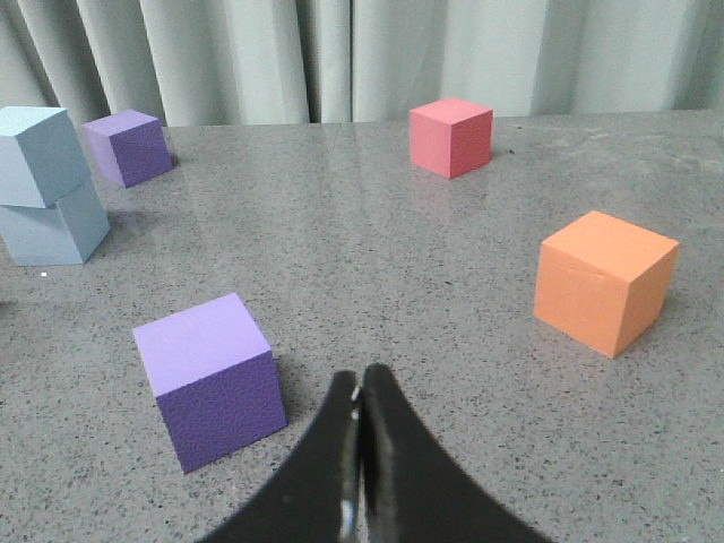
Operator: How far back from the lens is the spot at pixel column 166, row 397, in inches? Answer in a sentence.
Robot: The range from the camera to the spot at pixel column 166, row 397 is 10.8 in.
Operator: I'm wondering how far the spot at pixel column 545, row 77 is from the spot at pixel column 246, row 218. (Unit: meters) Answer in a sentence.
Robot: The Euclidean distance from the spot at pixel column 246, row 218 to the spot at pixel column 545, row 77 measures 0.424 m.
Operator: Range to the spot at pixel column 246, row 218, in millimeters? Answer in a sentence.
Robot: Looking through the camera, the spot at pixel column 246, row 218 is about 534 mm away.
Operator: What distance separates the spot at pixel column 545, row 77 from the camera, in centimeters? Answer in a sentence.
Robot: In this image, the depth of the spot at pixel column 545, row 77 is roughly 70.0 cm.
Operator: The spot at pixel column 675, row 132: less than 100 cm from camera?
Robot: Yes.
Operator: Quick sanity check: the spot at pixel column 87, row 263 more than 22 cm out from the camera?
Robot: Yes.
